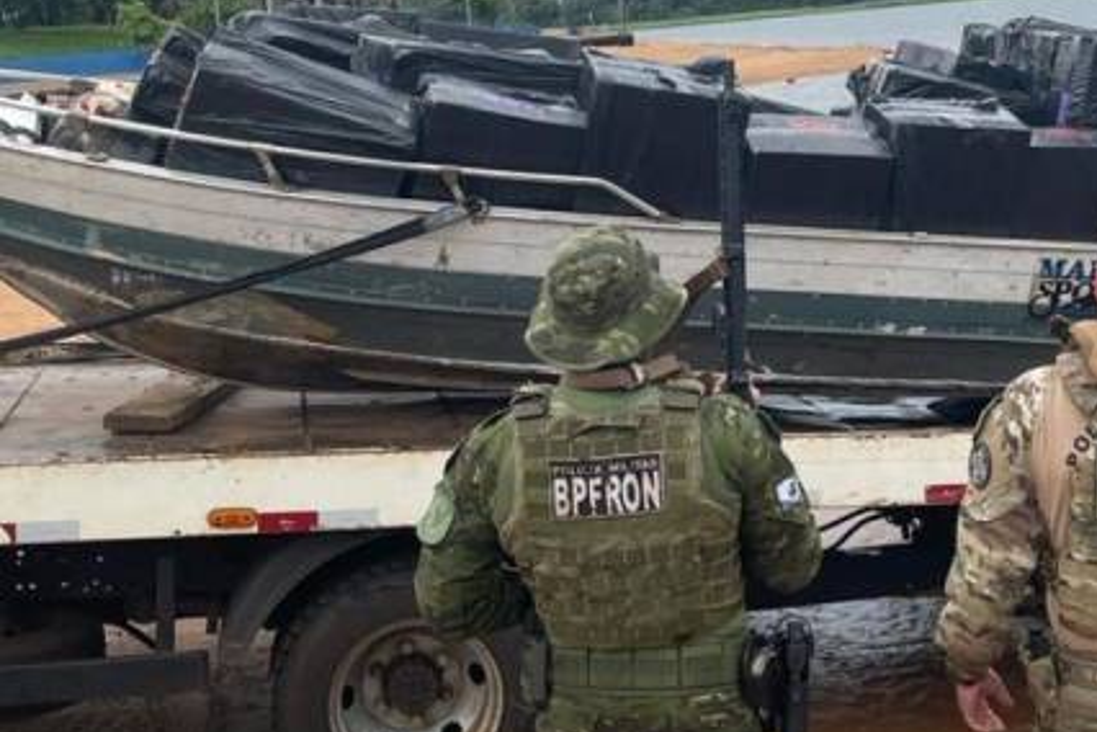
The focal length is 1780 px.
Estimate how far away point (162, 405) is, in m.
5.30
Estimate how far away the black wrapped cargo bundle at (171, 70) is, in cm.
620.5
